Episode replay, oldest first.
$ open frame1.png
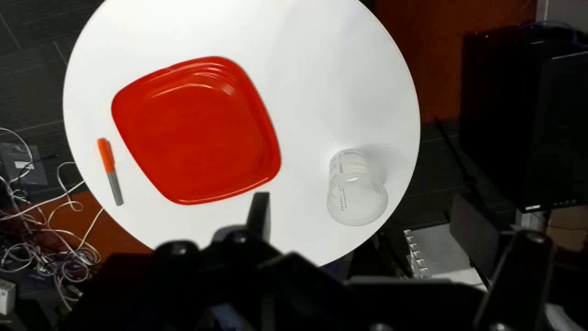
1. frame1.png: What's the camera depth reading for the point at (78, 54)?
20.7 inches.
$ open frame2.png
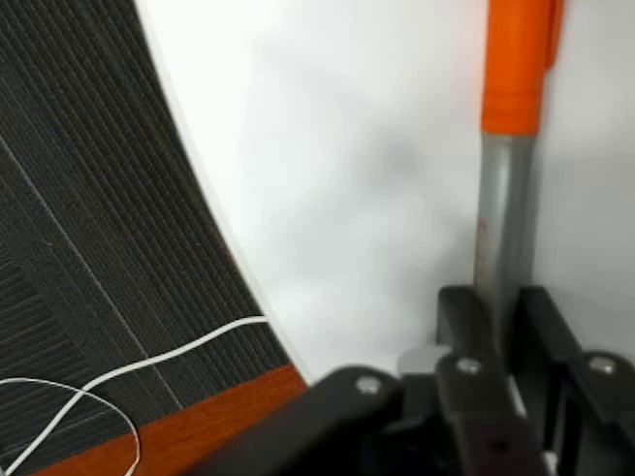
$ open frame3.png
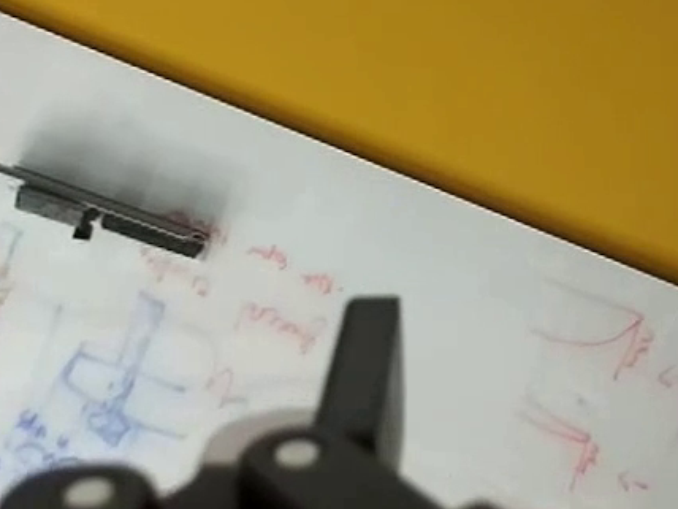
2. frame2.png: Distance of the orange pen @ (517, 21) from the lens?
5.5 inches.
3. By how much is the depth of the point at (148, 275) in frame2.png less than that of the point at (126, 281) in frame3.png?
30.1 inches.
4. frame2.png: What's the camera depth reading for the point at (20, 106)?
35.2 inches.
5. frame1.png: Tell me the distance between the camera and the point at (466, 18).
47.8 inches.
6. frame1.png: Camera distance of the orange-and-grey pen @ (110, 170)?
24.4 inches.
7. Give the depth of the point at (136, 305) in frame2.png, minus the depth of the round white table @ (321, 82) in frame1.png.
16.9 inches.
